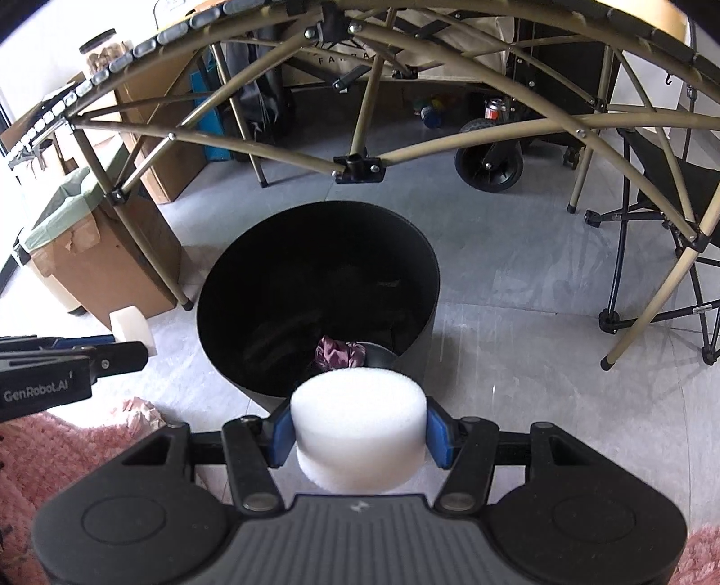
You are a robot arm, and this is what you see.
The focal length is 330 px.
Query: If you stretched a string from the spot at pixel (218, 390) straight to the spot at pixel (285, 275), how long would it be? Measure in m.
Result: 0.278 meters.
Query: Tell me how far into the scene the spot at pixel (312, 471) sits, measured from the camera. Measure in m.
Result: 0.112 meters.
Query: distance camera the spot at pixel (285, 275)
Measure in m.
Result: 0.394 meters.
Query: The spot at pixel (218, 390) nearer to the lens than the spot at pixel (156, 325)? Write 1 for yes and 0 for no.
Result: 1
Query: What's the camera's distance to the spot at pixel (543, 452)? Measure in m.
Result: 0.071 meters.
